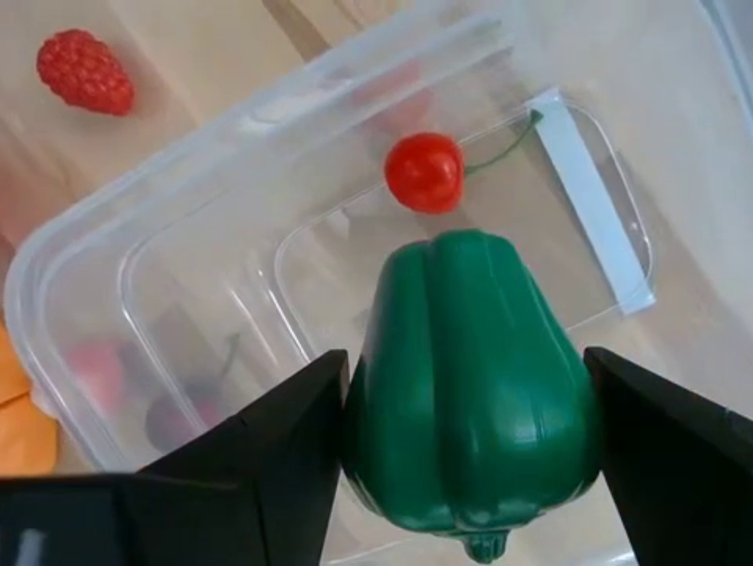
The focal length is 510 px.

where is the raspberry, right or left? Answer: left
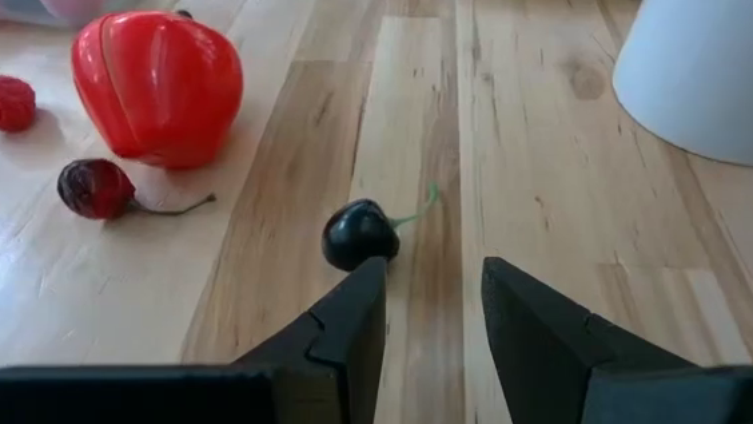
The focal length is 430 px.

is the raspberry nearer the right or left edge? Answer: left
